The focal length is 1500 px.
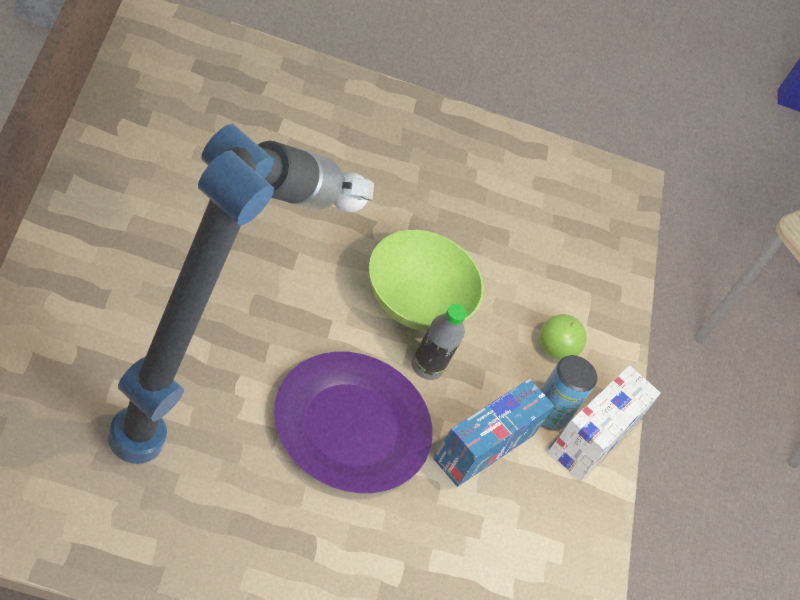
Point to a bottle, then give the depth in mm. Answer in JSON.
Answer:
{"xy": [440, 343], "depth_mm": 2264}

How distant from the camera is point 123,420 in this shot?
6.907 ft

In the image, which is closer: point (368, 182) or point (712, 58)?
point (368, 182)

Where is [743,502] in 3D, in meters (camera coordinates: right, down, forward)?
(0.794, 0.468, 3.463)

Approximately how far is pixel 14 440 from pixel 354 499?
0.489 m

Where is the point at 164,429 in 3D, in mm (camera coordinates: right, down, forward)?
(-333, 183, 2116)

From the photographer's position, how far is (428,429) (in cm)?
226.9

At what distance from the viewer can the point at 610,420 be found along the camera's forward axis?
227.1 cm

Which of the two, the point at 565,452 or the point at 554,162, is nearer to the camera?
the point at 565,452

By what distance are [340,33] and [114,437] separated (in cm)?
211.1

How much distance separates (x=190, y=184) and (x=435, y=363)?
50.3 centimetres

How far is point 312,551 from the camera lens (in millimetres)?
2111

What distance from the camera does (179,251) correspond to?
7.700 ft

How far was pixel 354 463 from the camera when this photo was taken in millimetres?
2210

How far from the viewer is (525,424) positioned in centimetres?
223.0

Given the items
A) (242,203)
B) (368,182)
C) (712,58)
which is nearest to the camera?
(242,203)

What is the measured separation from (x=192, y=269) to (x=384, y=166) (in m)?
0.806

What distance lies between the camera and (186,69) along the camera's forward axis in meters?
2.575
